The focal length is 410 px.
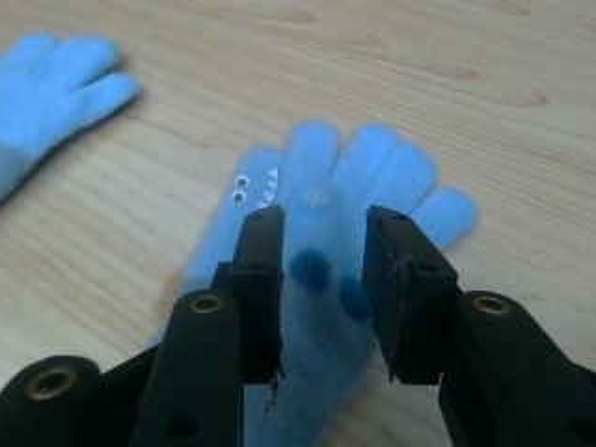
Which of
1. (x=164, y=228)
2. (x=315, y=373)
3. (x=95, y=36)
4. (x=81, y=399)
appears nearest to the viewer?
(x=81, y=399)

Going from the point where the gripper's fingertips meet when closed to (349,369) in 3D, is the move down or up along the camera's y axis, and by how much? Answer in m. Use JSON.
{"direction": "down", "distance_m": 0.037}

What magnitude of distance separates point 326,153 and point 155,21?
119 mm

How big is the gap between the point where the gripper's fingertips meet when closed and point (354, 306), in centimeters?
2.9

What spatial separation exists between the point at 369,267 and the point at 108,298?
0.092 meters

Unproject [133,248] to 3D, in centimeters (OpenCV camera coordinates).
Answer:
(-6.0, 0.9, 14.6)

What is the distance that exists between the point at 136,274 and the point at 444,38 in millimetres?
180

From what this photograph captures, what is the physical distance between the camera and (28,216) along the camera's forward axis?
150 millimetres

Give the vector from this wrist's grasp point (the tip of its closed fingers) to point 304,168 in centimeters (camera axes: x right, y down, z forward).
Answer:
(-0.2, -3.0, 4.7)

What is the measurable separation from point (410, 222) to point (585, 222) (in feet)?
0.339

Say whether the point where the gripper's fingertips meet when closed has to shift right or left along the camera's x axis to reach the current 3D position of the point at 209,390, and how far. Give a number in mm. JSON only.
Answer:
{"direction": "left", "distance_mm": 17}

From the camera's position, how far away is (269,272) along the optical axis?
0.250ft

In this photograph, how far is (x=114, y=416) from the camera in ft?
0.202

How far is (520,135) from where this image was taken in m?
0.176

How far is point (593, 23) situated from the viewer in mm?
210

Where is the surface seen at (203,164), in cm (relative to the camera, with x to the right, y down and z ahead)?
(-3.8, -2.4, 16.3)

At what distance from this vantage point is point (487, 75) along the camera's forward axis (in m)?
0.191

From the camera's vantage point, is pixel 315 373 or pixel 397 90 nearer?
pixel 315 373

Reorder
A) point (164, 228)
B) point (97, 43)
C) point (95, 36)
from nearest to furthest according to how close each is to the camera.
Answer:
1. point (164, 228)
2. point (97, 43)
3. point (95, 36)

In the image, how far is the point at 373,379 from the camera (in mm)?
128

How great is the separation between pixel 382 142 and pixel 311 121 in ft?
0.103

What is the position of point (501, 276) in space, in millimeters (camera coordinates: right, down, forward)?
(72, 19, 145)

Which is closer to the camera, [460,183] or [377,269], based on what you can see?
[377,269]

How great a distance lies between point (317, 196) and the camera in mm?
153

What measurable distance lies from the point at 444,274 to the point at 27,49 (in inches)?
8.13

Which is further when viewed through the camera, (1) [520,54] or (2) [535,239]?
(1) [520,54]

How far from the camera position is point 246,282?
76 mm
